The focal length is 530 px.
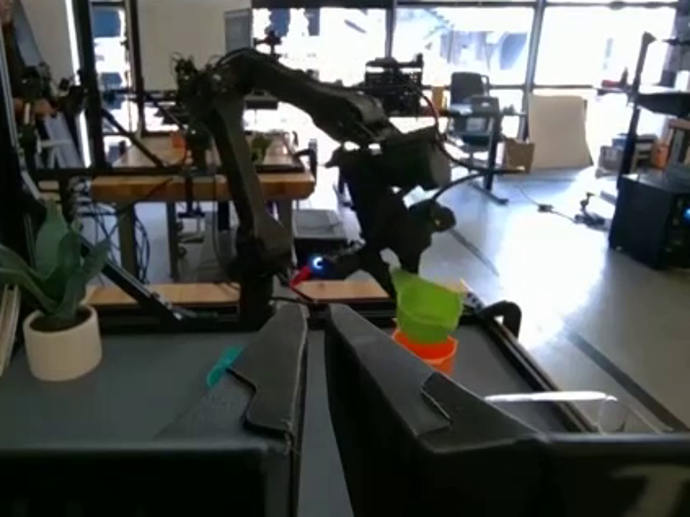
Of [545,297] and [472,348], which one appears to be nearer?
[472,348]

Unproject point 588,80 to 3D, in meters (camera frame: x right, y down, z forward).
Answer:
(2.066, -1.531, 4.789)

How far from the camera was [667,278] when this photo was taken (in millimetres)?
3230

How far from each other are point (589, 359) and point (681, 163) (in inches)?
75.30

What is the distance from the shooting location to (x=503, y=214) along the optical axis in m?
4.149

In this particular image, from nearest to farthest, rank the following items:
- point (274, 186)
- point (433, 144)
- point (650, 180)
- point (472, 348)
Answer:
point (433, 144) → point (472, 348) → point (274, 186) → point (650, 180)

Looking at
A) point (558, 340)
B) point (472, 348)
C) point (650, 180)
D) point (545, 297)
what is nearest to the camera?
point (472, 348)

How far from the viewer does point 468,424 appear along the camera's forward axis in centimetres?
6.4

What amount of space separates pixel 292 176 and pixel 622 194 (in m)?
2.708

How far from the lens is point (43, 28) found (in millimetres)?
3234

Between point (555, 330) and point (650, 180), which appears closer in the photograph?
point (555, 330)

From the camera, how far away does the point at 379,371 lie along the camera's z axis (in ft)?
0.253

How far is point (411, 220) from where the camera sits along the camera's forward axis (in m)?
0.665

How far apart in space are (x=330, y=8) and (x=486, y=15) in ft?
4.378

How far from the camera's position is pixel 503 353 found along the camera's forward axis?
798 millimetres

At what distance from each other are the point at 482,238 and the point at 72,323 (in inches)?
127.59

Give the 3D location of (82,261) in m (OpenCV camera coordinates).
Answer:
(-0.329, 0.004, 0.628)

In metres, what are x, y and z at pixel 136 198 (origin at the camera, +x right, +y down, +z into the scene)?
(-0.660, -0.191, 1.601)

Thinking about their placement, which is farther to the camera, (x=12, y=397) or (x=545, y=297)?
(x=545, y=297)

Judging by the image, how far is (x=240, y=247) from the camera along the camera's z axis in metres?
0.802

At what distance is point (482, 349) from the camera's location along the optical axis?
31.72 inches

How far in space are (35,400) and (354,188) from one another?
477 mm

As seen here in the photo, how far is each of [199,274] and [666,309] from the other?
91.53 inches
